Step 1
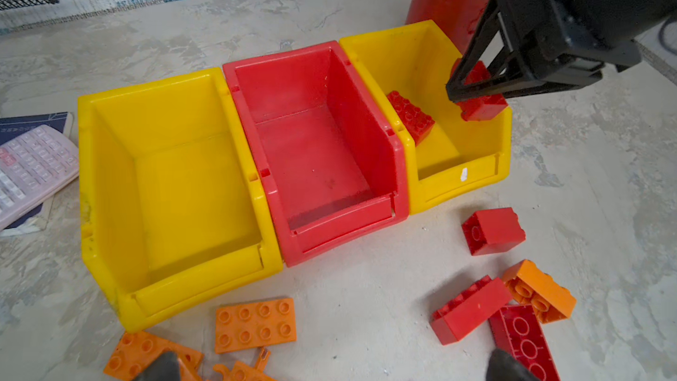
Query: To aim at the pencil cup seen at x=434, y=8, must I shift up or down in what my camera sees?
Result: Up, in the camera frame.
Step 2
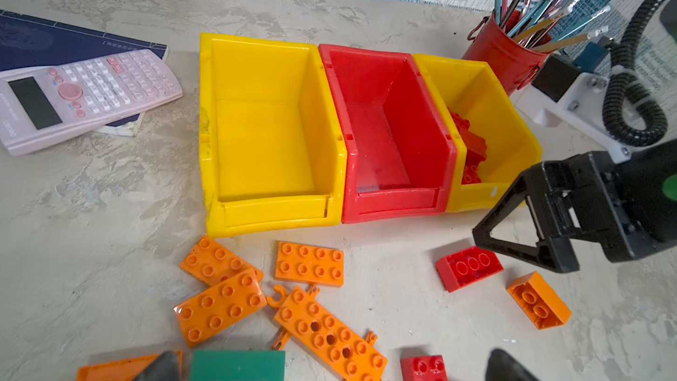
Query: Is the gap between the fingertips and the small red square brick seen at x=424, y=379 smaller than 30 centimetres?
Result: Yes.
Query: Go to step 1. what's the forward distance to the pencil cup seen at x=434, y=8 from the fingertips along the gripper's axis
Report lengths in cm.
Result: Approx. 34.1 centimetres.
